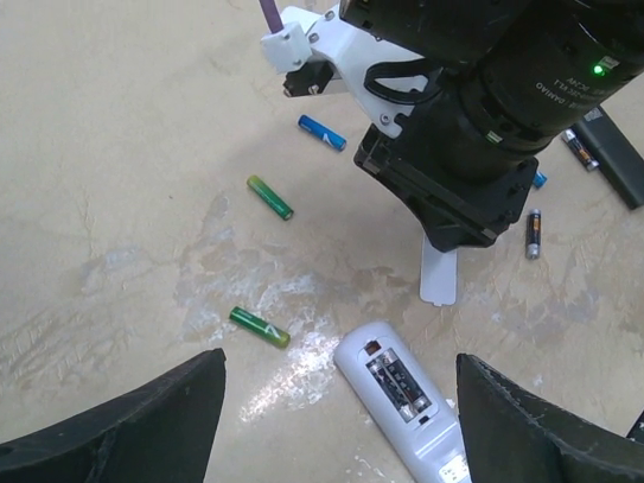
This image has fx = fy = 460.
Based on this wrist cam shot, is the blue battery located at column 307, row 124 left of where the TCP is now?
Answer: yes
Guess how far the blue battery located at column 307, row 124 is from the lens. Roughly is fine.
Answer: 38 centimetres
